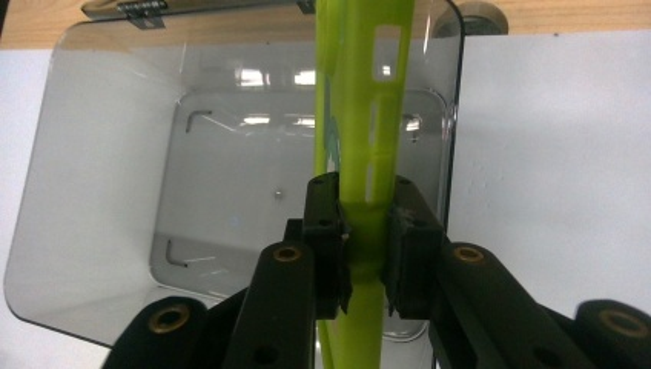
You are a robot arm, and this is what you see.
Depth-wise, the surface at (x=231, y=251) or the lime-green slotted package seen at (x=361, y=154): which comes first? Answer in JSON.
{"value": "lime-green slotted package seen at (x=361, y=154)"}
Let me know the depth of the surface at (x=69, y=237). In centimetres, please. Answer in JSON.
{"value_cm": 21.2}
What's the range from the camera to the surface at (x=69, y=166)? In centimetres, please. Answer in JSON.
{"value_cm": 20.8}
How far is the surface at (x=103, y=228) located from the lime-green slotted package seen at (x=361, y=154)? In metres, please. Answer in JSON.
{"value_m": 0.227}
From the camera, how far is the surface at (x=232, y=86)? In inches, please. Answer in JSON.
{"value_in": 10.7}
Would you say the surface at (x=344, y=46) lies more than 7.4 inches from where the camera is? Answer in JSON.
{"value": false}
